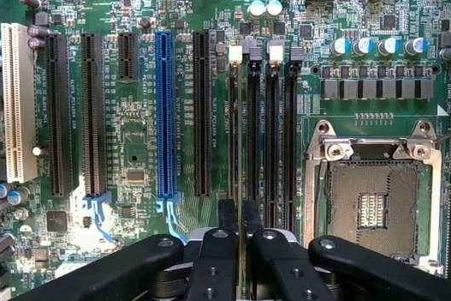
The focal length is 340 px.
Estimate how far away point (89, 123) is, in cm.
18.8
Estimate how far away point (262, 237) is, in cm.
10.8
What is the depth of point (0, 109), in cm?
19.7
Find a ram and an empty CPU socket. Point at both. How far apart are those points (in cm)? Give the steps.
Ram: pixel (238, 167), depth ~ 19.1 cm
Empty CPU socket: pixel (371, 205), depth ~ 19.1 cm
Difference in the image plane ~ 8.0 cm
Depth difference = 19.1 - 19.1 = 0.0 cm
Straight-line distance = sqrt(difference in the image plane**2 + depth difference**2) = sqrt(8.0**2 + 0.0**2) = 8.0 cm
